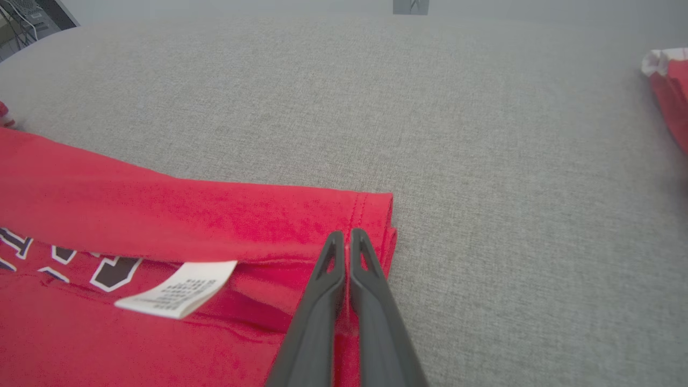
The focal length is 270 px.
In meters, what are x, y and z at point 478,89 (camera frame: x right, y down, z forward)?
(0.103, -0.078, 0.199)

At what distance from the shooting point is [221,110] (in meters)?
0.216

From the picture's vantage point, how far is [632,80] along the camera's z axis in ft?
0.635

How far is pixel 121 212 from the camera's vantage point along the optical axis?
161mm

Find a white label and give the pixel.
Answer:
(177, 296)

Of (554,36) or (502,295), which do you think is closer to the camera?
(502,295)

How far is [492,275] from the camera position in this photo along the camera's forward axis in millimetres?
125

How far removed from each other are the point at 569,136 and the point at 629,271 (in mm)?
87

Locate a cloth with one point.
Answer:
[669,80]

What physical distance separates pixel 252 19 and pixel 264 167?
0.245 meters

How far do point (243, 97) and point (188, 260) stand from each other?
5.66 inches

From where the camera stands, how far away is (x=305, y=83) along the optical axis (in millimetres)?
225

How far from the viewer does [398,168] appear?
0.534ft

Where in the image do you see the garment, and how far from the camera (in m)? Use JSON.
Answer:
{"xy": [162, 215], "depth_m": 0.156}

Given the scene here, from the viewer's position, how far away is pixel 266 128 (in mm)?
196

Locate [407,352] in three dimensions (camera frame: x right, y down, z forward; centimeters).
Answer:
(1.3, 3.4, 5.5)

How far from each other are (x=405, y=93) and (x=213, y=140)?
0.490 ft

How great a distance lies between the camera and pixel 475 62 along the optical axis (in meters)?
0.222

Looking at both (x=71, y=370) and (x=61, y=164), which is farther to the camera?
(x=61, y=164)

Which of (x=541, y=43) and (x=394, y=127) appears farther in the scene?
(x=541, y=43)
